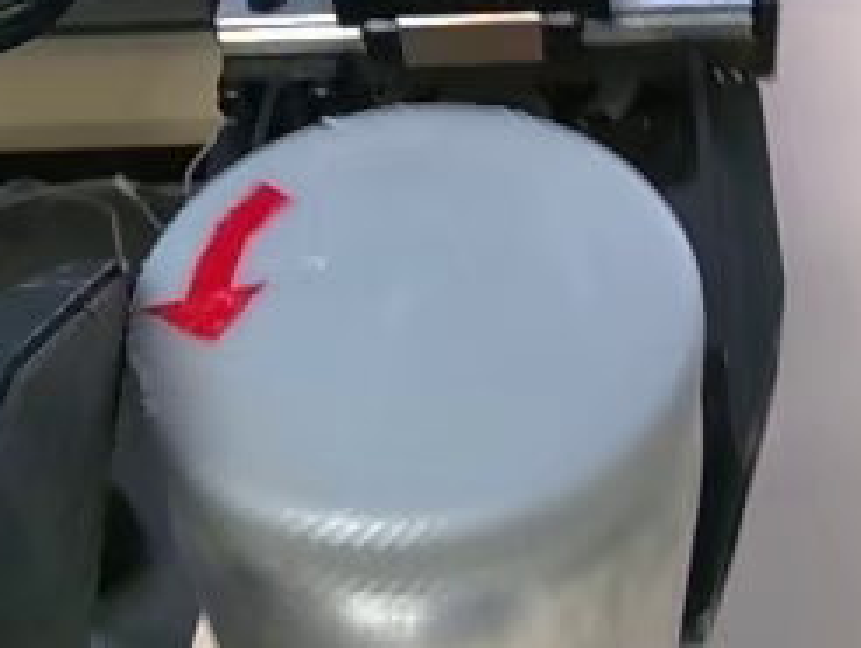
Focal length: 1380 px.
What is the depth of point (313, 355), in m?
0.117
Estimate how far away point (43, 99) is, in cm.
150.2
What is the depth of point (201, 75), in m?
1.490
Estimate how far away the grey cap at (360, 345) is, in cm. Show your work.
Physical size ≈ 4.9 cm
Edge pixels: (134, 345), (701, 345)
Size in the image = 701 − 134 = 567 px
Distance = focal length × physical size / size in the image = 1380 × 4.9 / 567 = 11.9 cm
